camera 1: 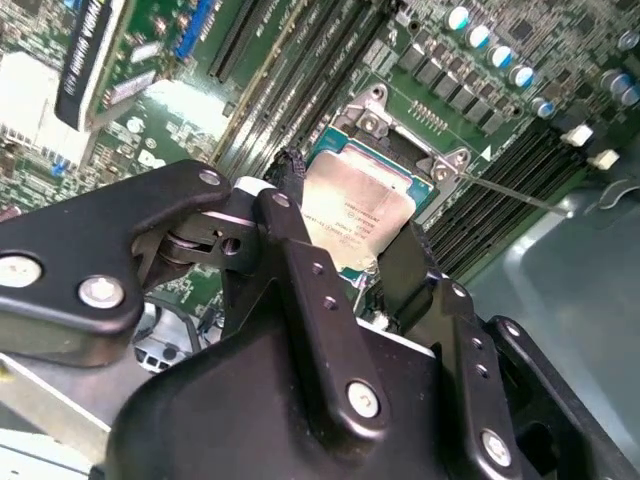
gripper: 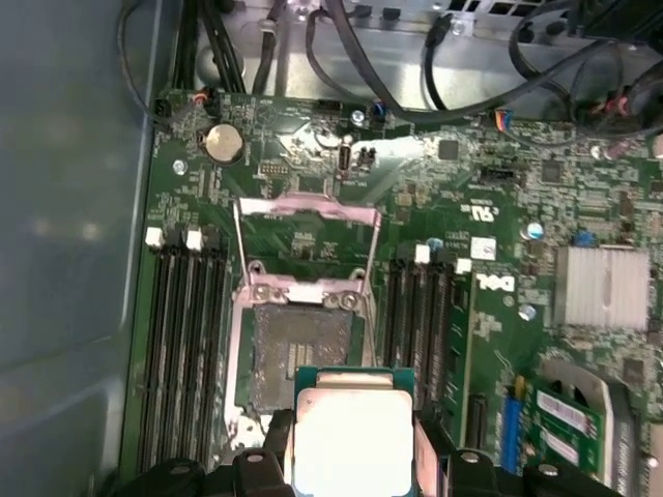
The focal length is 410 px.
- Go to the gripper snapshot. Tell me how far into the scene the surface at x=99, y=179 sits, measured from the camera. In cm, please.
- ~18.0 centimetres.
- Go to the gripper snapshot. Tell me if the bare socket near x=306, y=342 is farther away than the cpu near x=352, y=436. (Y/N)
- Y.
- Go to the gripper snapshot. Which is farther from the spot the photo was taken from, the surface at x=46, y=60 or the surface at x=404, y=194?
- The surface at x=404, y=194.
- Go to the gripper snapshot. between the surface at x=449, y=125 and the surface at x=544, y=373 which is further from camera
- The surface at x=449, y=125.
